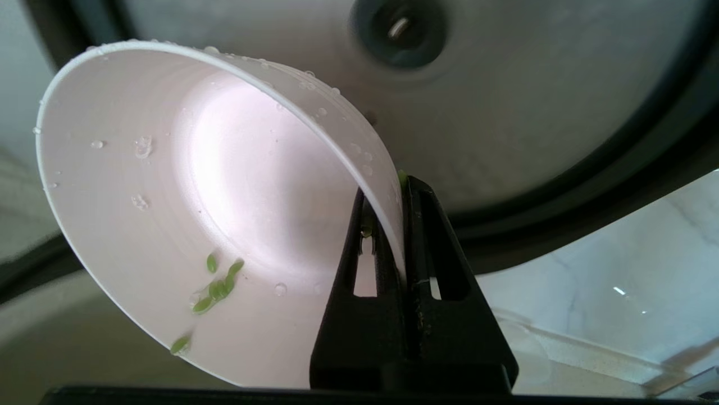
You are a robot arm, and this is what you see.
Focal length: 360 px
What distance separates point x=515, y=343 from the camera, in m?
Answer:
0.48 m.
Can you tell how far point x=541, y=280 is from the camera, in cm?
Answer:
I'd estimate 45 cm.
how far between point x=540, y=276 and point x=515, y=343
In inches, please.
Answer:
roughly 4 in
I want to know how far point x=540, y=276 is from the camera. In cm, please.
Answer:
Its depth is about 45 cm.
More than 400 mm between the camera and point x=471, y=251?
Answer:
Nope.
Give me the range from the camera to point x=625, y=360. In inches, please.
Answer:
I'd estimate 20 in.
